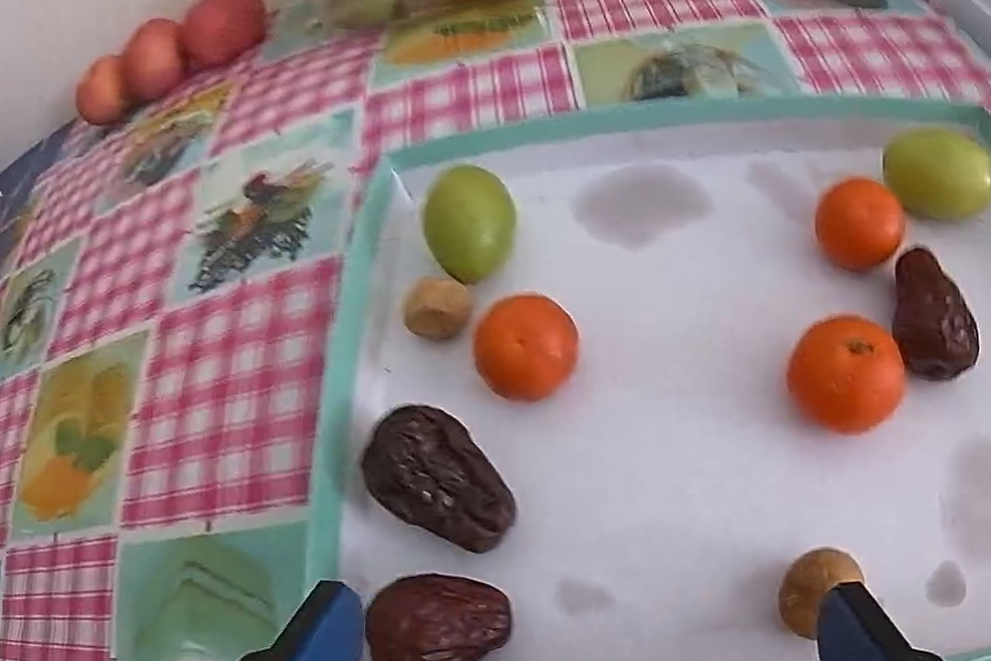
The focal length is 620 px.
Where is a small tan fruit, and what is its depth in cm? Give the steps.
Location: (436, 309)
Endpoints: (427, 339), (446, 280)
Size in pixels = sqrt((446 - 427)^2 + (339 - 280)^2) = 62 px
Real size ≈ 2.4 cm
Distance = focal length * real size / size in pixels = 620 * 2.4 / 62 = 24.0 cm
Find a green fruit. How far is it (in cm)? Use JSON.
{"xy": [469, 221], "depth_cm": 22.1}
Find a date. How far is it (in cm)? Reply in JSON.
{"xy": [933, 326], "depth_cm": 18.0}
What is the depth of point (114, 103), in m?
0.40
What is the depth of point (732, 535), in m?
0.19
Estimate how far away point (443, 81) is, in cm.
31.2
